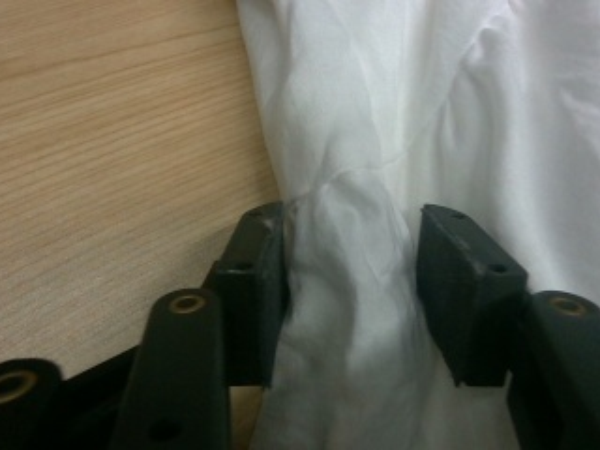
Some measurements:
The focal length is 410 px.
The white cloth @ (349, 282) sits 3.7 inches from the camera.
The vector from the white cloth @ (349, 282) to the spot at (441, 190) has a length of 2.0 inches.
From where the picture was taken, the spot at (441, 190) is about 5.0 inches away.
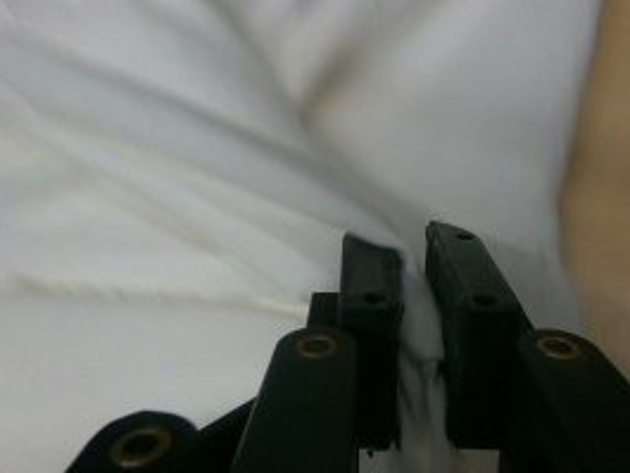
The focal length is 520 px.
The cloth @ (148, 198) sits 6.0 inches from the camera.
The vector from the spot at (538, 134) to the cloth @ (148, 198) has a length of 4.3 inches.
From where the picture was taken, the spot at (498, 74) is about 5.4 inches away.
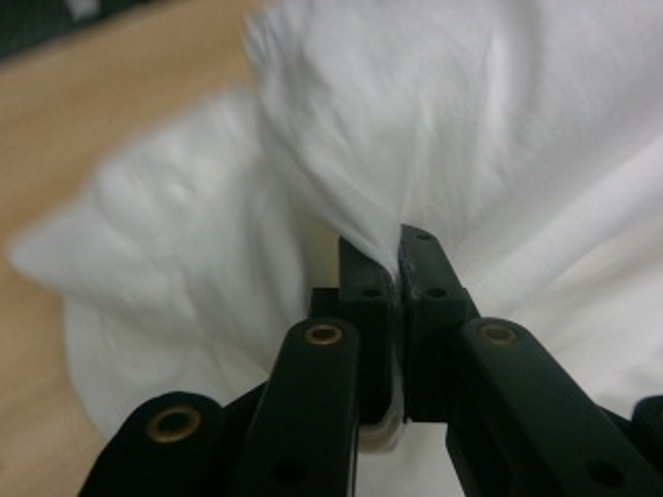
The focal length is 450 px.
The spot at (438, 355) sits 3.1 inches from the camera.
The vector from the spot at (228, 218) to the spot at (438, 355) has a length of 3.3 inches.
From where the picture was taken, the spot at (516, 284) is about 5.9 inches away.
